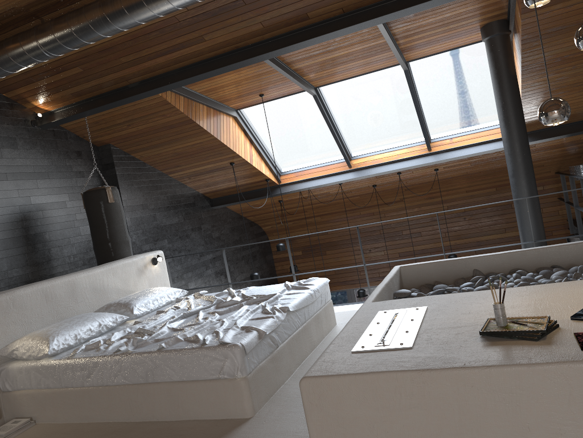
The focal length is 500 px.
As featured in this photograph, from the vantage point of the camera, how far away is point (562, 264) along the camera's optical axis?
4.13 meters

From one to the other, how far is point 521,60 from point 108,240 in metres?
5.16

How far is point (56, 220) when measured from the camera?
6199 mm

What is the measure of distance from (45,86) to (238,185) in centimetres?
374

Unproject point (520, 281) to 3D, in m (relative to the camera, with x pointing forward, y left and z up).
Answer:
(3.80, -1.73, -0.48)

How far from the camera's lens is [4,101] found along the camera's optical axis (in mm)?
5799

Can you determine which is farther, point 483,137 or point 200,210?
point 200,210

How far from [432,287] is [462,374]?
8.02ft

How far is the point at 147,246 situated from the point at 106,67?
2.89 meters

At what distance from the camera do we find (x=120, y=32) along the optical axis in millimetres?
4436

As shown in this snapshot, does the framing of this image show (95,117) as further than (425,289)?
Yes

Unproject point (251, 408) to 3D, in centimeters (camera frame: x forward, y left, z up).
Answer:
(288, 23, -109)

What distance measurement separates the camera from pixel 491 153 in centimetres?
808

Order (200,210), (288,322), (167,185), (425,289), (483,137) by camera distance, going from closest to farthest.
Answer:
1. (288,322)
2. (425,289)
3. (483,137)
4. (167,185)
5. (200,210)

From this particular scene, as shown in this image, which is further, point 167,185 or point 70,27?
point 167,185

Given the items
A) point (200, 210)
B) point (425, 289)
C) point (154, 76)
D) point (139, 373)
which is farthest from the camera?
point (200, 210)

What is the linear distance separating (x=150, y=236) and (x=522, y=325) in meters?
6.13

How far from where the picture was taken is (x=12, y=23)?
4.69m

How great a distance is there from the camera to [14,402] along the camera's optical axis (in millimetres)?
3520

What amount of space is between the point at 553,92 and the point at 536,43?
4.01 ft

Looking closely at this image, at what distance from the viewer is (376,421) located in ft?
7.16

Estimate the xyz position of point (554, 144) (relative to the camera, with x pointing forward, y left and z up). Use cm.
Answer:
(786, -409, 115)

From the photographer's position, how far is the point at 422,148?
8.02 meters
